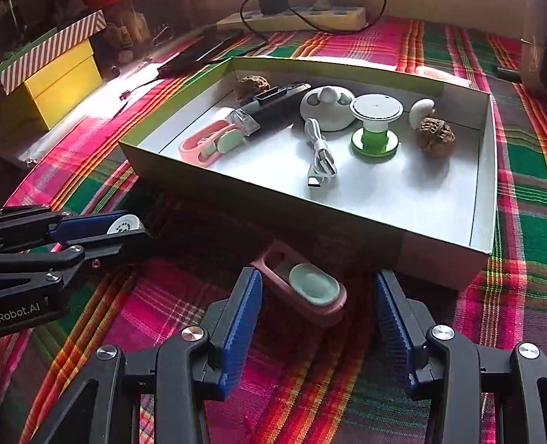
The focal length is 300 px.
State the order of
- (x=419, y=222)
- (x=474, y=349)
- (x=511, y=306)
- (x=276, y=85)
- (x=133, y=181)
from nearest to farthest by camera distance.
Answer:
(x=474, y=349), (x=511, y=306), (x=419, y=222), (x=133, y=181), (x=276, y=85)

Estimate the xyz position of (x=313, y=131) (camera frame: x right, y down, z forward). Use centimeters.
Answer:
(2.7, -6.3, 20.1)

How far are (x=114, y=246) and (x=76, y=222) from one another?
0.137 feet

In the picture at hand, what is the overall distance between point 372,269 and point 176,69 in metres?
0.367

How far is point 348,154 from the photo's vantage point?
0.641 ft

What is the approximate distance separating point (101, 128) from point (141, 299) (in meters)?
0.262

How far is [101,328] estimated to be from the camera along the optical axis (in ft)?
0.491

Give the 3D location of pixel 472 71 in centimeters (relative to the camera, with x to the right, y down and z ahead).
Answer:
(22.2, -16.9, 25.3)

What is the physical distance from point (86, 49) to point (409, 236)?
56.1cm

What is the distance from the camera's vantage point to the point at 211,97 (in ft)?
0.873

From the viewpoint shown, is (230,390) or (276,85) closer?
(230,390)

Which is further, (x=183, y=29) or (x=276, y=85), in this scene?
(x=183, y=29)

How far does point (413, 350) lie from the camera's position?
70mm

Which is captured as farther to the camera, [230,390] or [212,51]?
[212,51]

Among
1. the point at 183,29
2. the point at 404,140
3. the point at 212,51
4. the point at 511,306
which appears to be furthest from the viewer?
the point at 183,29

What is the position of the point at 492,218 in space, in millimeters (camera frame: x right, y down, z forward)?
(94, 0, 105)

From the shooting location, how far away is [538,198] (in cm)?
14.1

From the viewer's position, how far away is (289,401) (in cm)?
11.3

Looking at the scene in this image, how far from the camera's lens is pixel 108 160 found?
10.22 inches

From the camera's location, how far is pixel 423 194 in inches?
6.42

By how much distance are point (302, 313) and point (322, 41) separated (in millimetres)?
367

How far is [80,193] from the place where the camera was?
23.7cm

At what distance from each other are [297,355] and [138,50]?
23.93 inches
